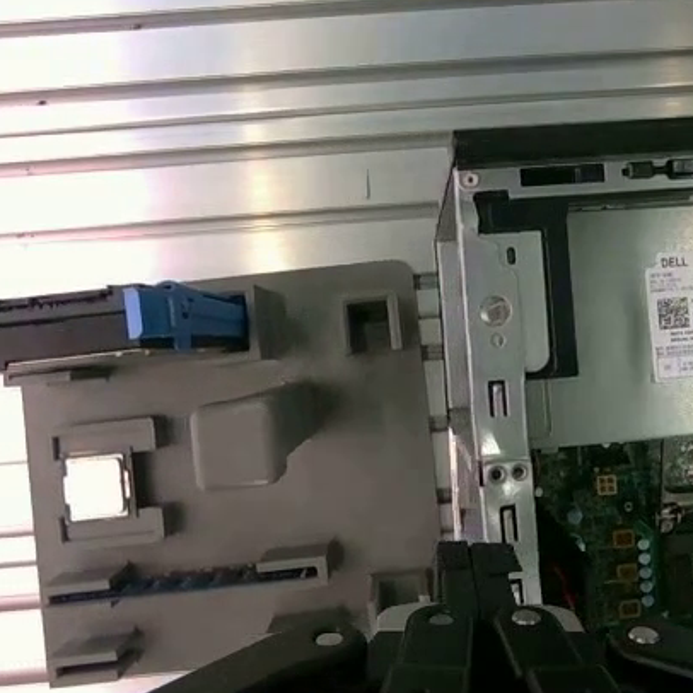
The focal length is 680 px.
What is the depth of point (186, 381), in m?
0.37
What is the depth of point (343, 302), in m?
0.33
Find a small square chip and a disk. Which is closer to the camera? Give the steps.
Small square chip: pixel (96, 487), depth ≈ 35.1 cm
Disk: pixel (41, 314), depth ≈ 22.2 cm
Comparison: 22.2 < 35.1
Closer: disk
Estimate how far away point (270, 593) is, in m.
0.36
